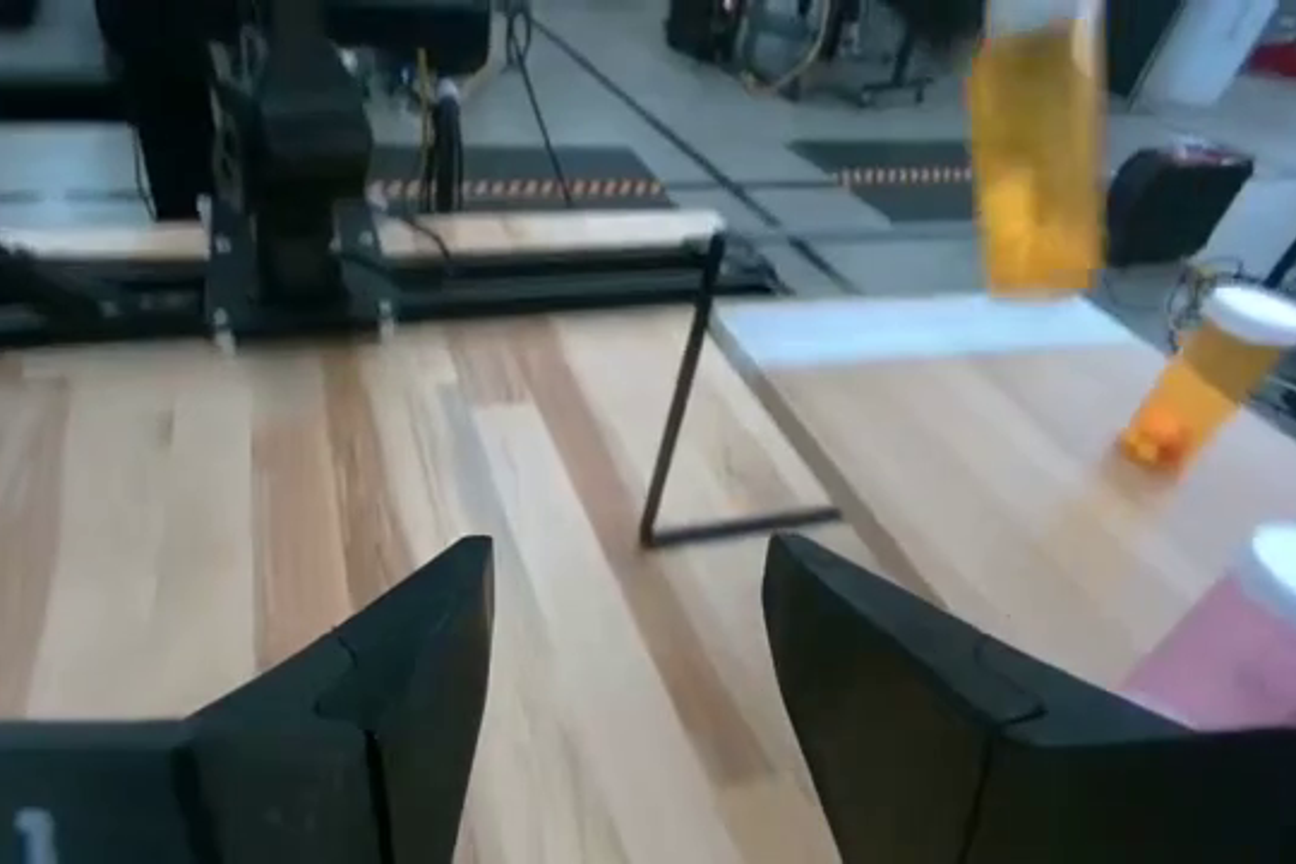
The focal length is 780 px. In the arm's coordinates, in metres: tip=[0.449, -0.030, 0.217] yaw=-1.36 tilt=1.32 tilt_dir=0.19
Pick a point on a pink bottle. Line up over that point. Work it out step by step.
Pink bottle: at (1225, 675)
Spot straight below the gripper: below the picture
Error right in the picture ≈ 0.130 m
Error up in the picture ≈ 0.022 m
Picture right, in the arm's axes = (cos(yaw), sin(yaw)) = (cos(-1.36), sin(-1.36)) = (0.209, -0.978)
Picture up, in the arm's axes = (-sin(yaw), cos(yaw)) = (0.978, 0.209)
Move = error right × picture right + error up × picture up = 0.130 × (0.209, -0.978) + 0.022 × (0.978, 0.209) = (0.049, -0.123) m
Goal = tip + move = (0.449, -0.030) + (0.049, -0.123) = (0.498, -0.153) m
Distance to move = √(0.049² + (-0.123)²) = 0.132 m
Lined up before the move (within 0.02 m)? 0.132 ≥ 0.02, so no
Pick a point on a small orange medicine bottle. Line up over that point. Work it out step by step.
Small orange medicine bottle: at (1256, 325)
Spot straight below the gripper: below the picture
Error right in the picture ≈ 0.202 m
Error up in the picture ≈ 0.134 m
Picture right, in the arm's axes = (cos(yaw), sin(yaw)) = (cos(-1.36), sin(-1.36)) = (0.209, -0.978)
Picture up, in the arm's axes = (-sin(yaw), cos(yaw)) = (0.978, 0.209)
Move = error right × picture right + error up × picture up = 0.202 × (0.209, -0.978) + 0.134 × (0.978, 0.209) = (0.173, -0.170) m
Goal = tip + move = (0.449, -0.030) + (0.173, -0.170) = (0.622, -0.200) m
Distance to move = √(0.173² + (-0.170)²) = 0.243 m
Lined up before the move (within 0.02 m)? 0.243 ≥ 0.02, so no
